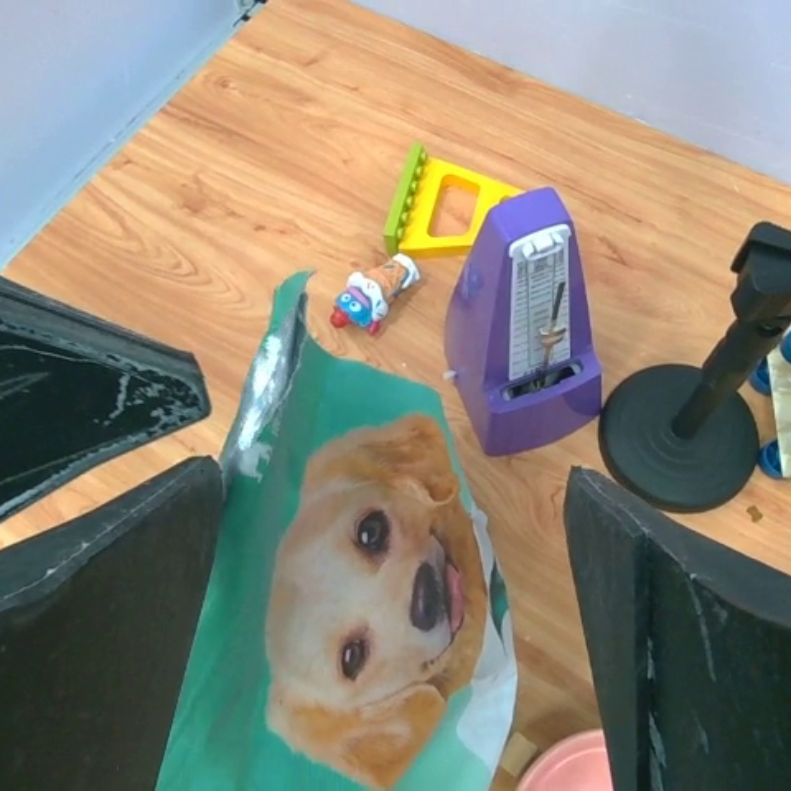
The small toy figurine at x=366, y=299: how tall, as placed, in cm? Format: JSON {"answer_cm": 3.7}
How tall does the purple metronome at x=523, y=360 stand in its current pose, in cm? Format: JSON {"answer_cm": 19.8}
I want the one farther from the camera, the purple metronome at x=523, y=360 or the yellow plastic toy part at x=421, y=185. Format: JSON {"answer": "yellow plastic toy part"}
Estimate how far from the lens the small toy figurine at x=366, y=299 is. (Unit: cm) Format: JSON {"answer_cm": 54.2}
